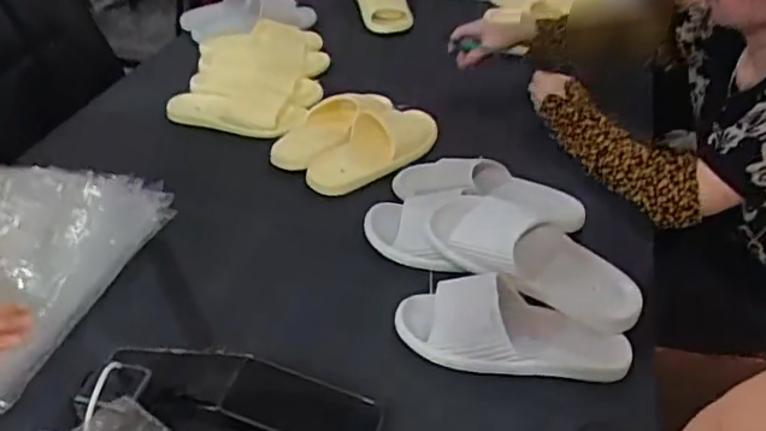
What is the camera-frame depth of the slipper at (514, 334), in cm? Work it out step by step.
Edge pixels: (394, 322), (629, 340)
Physical size parallel to the image plane ≈ 26.4 cm
Apparent size = √((629 − 394)² + (340 − 322)²) = 236 px
Focal length ≈ 690 px
Distance = focal length × physical size / apparent size = 690 × 26.4 / 236 = 77.2 cm
